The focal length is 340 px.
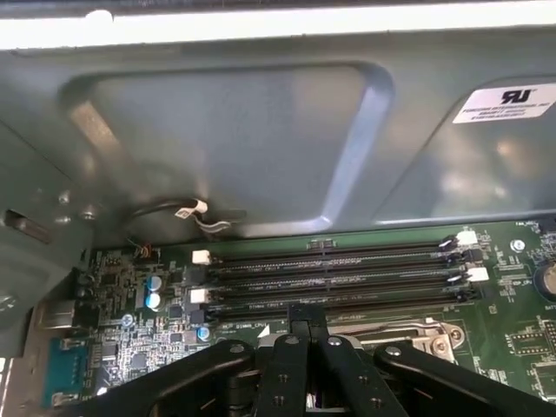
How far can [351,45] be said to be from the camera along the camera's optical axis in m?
0.080

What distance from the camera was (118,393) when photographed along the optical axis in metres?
0.083

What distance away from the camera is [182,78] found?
0.292ft

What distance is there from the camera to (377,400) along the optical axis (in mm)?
79

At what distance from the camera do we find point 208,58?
0.081 meters

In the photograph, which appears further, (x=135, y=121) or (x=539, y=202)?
(x=539, y=202)

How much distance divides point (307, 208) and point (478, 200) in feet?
0.298

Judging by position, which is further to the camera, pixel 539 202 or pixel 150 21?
pixel 539 202

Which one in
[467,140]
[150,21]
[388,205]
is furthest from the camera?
[388,205]

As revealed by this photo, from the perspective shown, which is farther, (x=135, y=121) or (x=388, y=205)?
(x=388, y=205)

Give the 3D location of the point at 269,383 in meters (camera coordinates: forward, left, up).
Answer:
(0.086, 0.002, -0.043)

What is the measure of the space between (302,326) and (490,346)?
0.119 m

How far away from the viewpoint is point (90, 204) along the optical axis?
146mm

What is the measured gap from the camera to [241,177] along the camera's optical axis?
0.474ft

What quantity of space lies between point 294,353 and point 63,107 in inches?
3.79

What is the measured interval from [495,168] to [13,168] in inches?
7.18

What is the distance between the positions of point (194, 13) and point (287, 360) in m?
0.090

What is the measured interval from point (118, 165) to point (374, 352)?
10.9 cm

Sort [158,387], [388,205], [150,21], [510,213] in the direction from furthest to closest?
[510,213] → [388,205] → [158,387] → [150,21]

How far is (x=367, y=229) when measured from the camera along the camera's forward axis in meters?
0.205

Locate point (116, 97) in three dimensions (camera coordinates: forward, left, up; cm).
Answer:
(9.3, 4.4, 3.1)

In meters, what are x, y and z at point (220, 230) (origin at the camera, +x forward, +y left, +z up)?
(0.193, 0.033, -0.010)

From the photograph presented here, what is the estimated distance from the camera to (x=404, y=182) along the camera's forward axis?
152mm
